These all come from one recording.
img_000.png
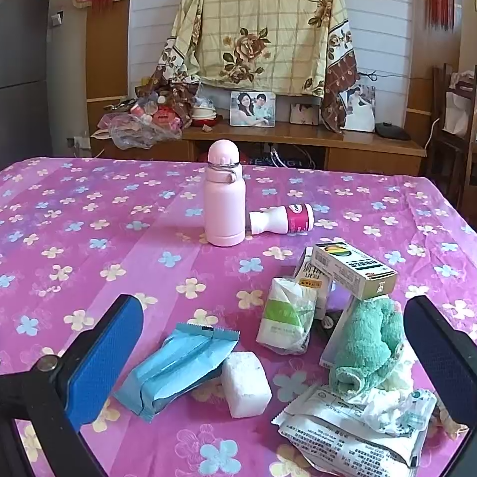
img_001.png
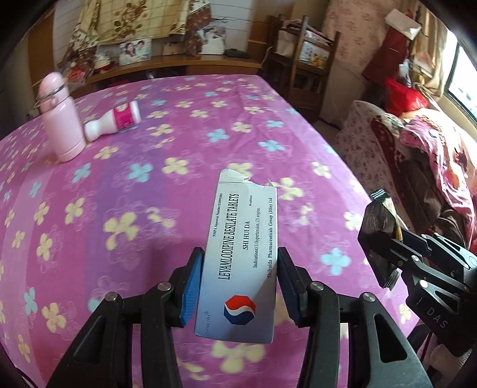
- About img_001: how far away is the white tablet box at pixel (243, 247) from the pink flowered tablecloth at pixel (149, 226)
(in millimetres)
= 121
